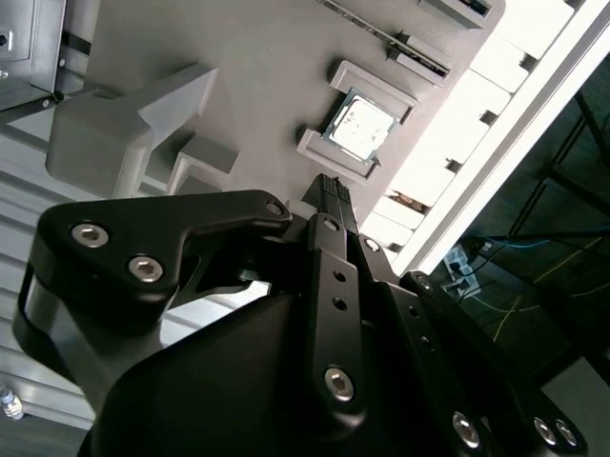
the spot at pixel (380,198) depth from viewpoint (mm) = 290
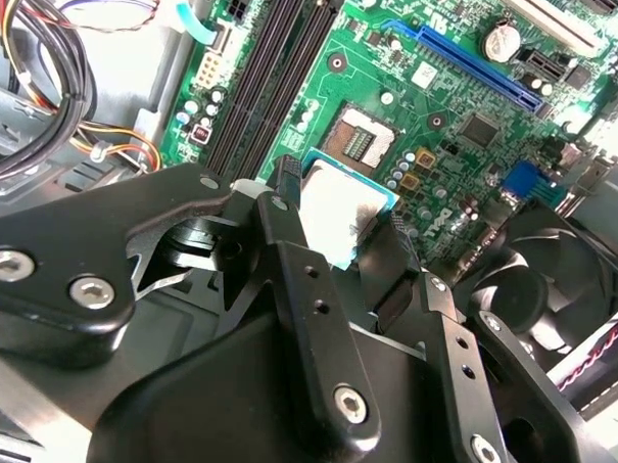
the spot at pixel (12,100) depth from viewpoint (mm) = 220
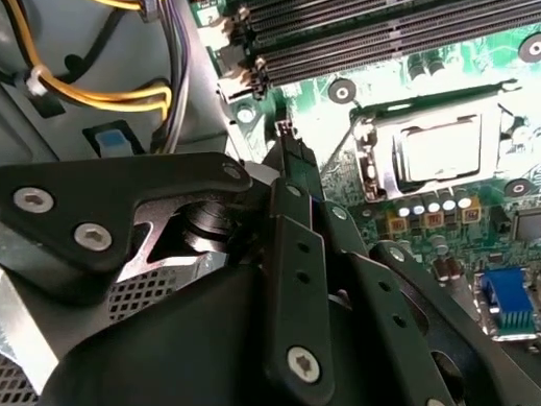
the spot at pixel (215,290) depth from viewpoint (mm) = 79
